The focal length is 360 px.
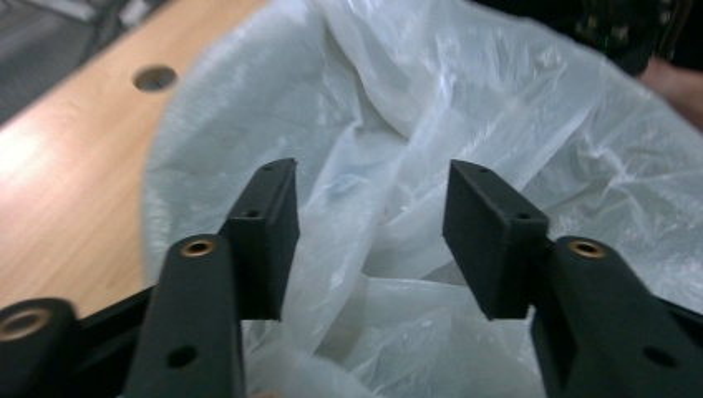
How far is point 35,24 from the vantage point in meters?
1.453

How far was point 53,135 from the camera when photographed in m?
0.370

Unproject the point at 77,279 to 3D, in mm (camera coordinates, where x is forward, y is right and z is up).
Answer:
(290, -223, -65)

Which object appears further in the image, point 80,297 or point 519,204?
point 80,297

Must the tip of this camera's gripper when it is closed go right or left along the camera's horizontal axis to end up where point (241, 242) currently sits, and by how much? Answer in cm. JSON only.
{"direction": "left", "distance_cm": 2.9}

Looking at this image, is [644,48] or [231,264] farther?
[644,48]

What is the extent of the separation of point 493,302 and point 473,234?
18 millimetres

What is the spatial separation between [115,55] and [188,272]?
1.647 ft

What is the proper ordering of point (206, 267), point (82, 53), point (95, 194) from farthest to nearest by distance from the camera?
point (82, 53) → point (95, 194) → point (206, 267)

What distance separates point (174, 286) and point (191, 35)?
0.515 meters

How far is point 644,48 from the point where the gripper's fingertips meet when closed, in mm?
309

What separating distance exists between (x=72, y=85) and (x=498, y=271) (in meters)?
0.509

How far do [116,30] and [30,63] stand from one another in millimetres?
330

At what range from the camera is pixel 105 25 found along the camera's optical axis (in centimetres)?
148.9

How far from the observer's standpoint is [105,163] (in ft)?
1.168

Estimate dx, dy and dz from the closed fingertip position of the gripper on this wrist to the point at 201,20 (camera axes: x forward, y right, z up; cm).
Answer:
(39.6, -21.6, 24.7)

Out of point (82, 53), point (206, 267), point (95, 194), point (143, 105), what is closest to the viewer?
point (206, 267)

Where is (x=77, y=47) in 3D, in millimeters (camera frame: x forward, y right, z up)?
(1411, -1085, 601)

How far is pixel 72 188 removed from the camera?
1.105ft

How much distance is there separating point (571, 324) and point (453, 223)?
48mm

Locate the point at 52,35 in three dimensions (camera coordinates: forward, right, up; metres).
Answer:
(1.431, -1.198, 0.655)

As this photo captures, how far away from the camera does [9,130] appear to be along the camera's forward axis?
36.9 centimetres

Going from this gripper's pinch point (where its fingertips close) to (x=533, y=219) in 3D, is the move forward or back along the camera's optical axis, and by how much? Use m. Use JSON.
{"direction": "back", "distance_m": 0.031}

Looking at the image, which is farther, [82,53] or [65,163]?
[82,53]

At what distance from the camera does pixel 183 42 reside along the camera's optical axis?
1.554ft

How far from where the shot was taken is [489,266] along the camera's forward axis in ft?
0.277

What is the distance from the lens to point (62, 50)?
4.565 feet
